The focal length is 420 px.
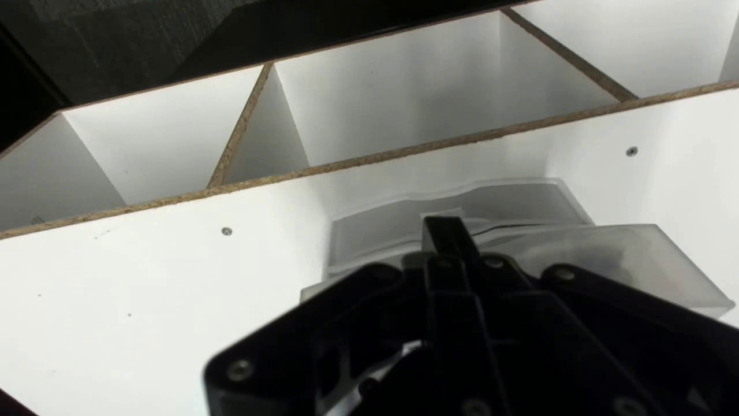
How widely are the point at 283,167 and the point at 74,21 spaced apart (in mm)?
824

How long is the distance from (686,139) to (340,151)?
420mm

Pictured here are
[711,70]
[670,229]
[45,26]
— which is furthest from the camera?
[45,26]

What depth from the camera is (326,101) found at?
1.882ft

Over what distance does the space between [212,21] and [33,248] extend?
79.3 cm

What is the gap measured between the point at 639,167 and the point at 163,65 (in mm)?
1043

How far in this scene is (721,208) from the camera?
1.074ft

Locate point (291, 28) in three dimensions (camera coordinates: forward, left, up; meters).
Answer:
(0.678, 0.127, 0.290)

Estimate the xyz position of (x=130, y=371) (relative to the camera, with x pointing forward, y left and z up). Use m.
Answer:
(0.421, 0.239, -0.160)

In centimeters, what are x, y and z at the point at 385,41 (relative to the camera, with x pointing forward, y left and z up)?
(53.3, -1.8, 21.2)

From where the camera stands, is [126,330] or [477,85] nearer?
[126,330]

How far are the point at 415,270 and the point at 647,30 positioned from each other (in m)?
0.582

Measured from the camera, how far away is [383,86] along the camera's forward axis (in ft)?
1.855

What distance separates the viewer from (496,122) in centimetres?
59.6

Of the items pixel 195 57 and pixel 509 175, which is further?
pixel 195 57

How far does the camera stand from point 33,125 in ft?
3.328

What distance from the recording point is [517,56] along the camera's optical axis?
0.479 meters

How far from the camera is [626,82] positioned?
0.579 metres

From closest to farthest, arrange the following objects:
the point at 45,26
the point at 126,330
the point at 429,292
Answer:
the point at 429,292
the point at 126,330
the point at 45,26

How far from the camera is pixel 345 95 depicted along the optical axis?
0.570 m

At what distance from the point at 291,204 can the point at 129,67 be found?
0.945 metres

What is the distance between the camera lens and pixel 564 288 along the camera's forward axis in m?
0.116
